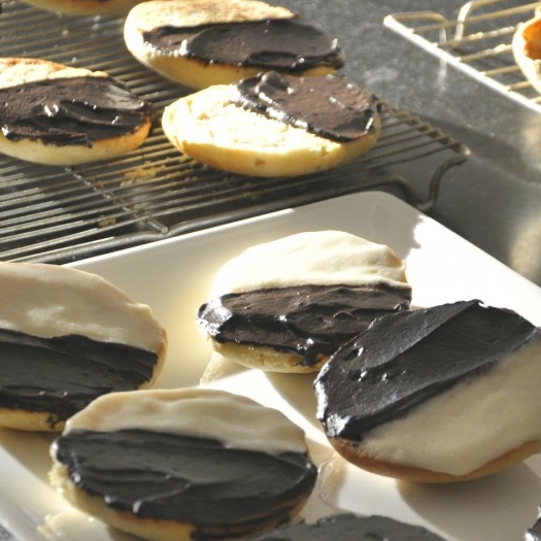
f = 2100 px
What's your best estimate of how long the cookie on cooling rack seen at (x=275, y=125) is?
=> 3.1 inches.
